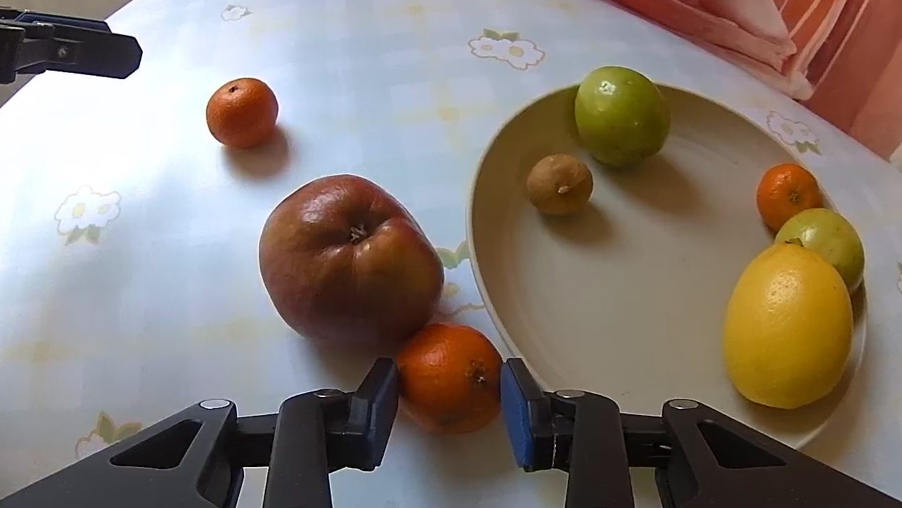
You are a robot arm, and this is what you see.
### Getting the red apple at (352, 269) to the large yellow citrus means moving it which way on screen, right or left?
right

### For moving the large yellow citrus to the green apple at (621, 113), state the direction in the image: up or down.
up

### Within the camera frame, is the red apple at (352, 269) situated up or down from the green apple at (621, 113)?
down

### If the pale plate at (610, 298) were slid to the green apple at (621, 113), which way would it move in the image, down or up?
up

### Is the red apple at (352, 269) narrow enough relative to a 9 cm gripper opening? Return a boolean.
true

